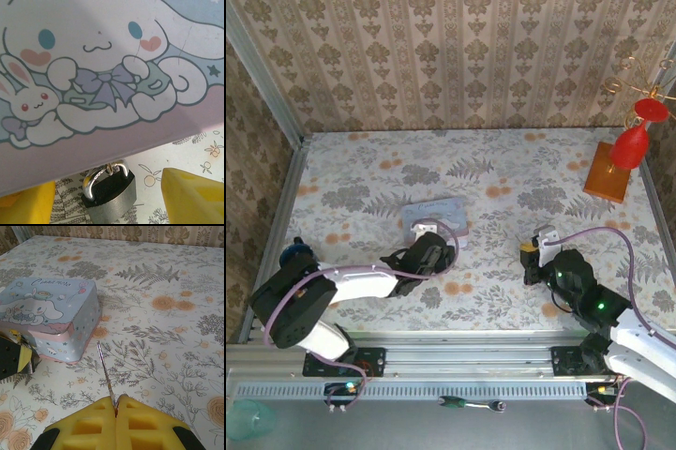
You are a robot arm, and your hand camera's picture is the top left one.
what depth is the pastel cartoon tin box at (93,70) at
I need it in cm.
about 6.4 cm
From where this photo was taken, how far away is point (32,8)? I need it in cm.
about 6.2 cm
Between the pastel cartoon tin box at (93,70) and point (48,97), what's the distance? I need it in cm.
about 1.8 cm
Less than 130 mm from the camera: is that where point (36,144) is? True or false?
true
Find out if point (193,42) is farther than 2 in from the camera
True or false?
true
